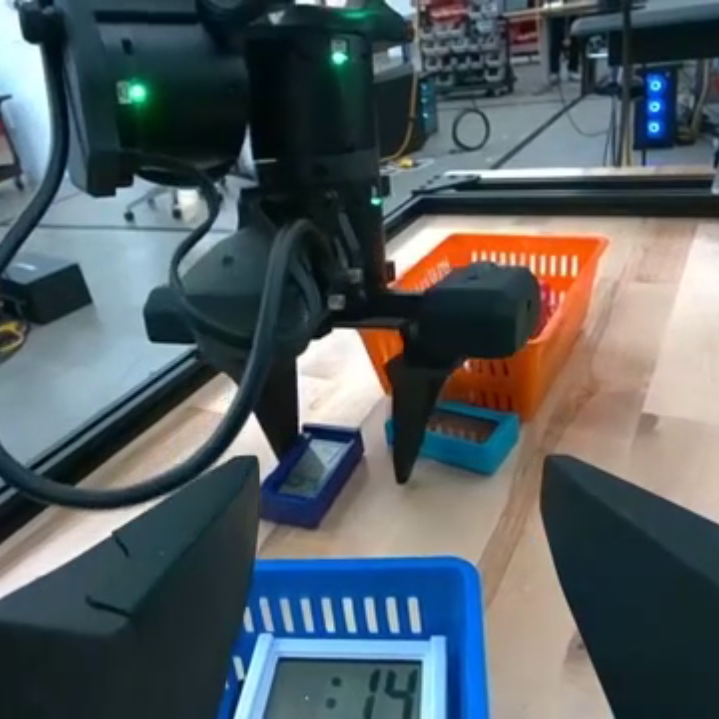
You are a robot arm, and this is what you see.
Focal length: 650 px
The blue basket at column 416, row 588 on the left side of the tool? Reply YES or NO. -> NO.
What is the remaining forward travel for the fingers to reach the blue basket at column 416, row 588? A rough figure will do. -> 7 cm along the approach axis.
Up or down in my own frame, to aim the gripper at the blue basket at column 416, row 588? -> Go down.
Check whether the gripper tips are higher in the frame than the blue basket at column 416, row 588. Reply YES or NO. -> YES.
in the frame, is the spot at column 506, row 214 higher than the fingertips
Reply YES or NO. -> YES.
